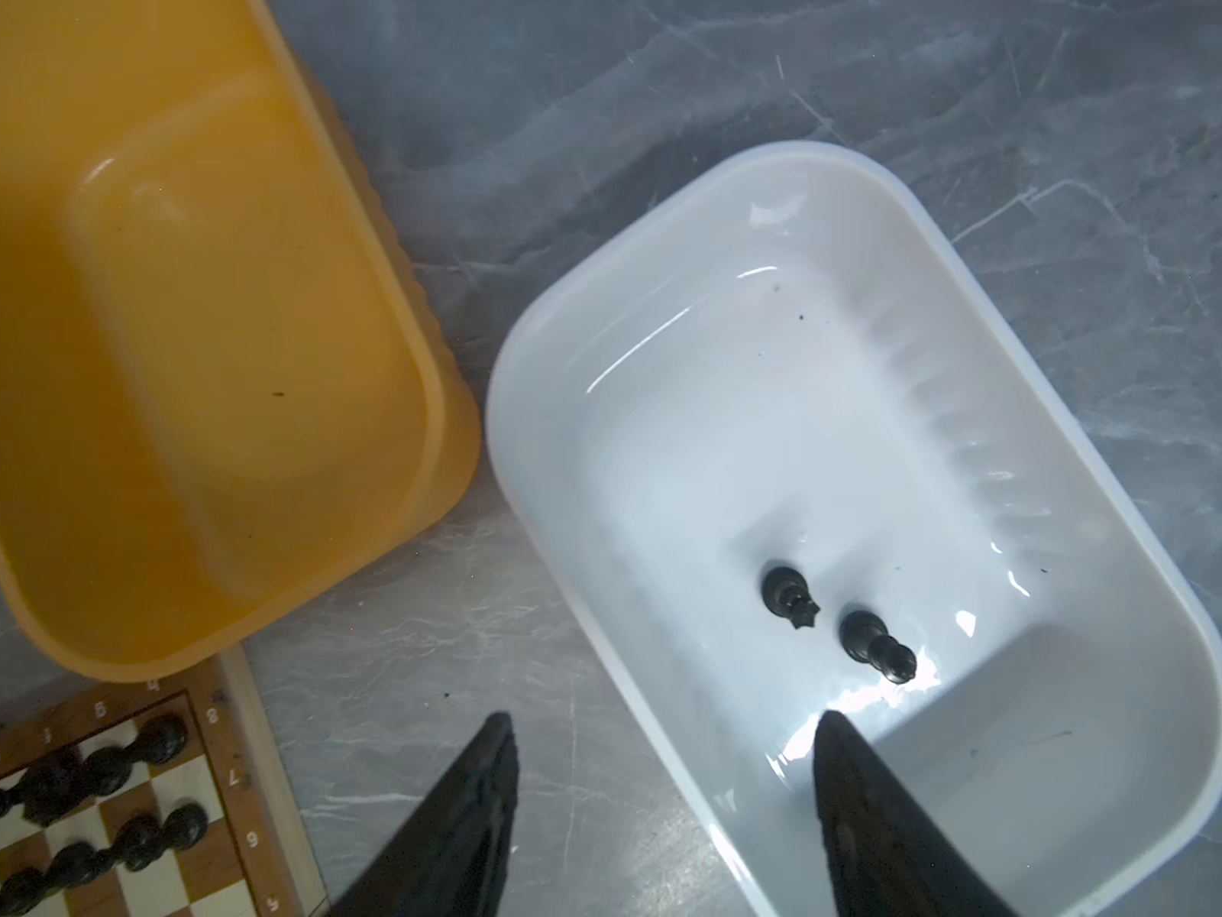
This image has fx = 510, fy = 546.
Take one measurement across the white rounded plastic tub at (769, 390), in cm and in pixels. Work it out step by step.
True size ≈ 16.2 cm
Opposite edges: (641, 721), (1076, 422)
Apparent size = √((1076 - 641)² + (721 - 422)²) = 528 px
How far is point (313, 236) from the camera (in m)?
0.243
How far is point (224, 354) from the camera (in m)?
0.241
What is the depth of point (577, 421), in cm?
22.7
